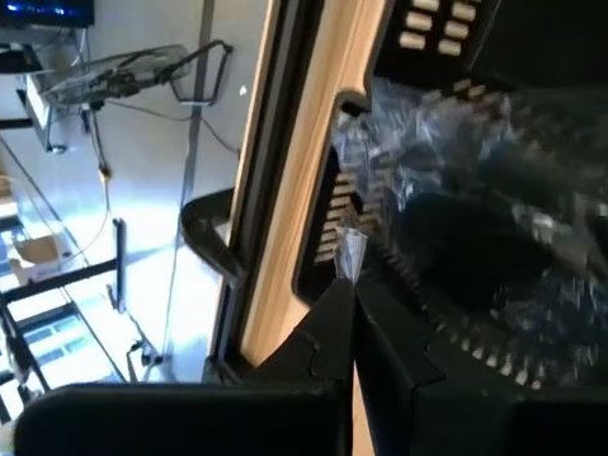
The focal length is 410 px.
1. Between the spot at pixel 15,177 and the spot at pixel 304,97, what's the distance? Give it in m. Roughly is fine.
4.9
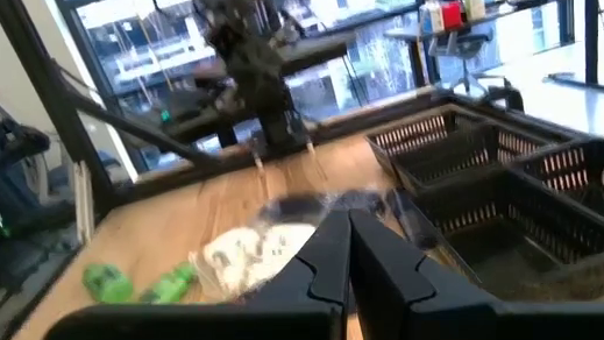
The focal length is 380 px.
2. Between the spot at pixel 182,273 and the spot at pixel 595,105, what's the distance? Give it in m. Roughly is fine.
3.1
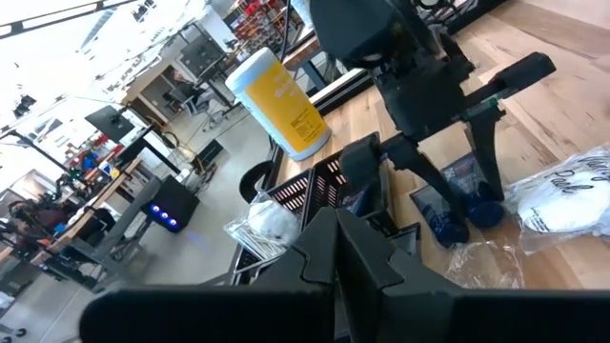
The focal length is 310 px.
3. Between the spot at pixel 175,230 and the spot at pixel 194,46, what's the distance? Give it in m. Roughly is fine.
3.2
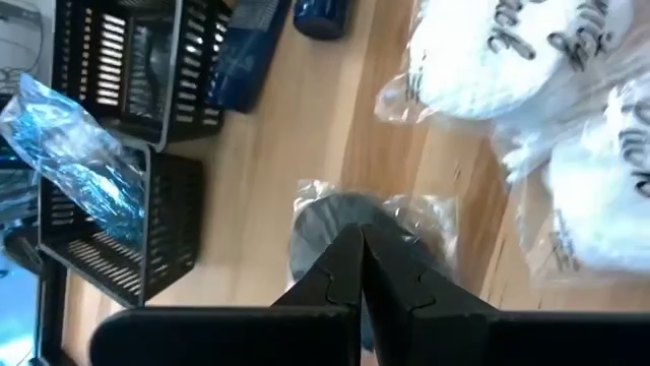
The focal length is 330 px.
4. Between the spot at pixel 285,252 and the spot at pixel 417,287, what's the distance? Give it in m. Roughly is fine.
0.2
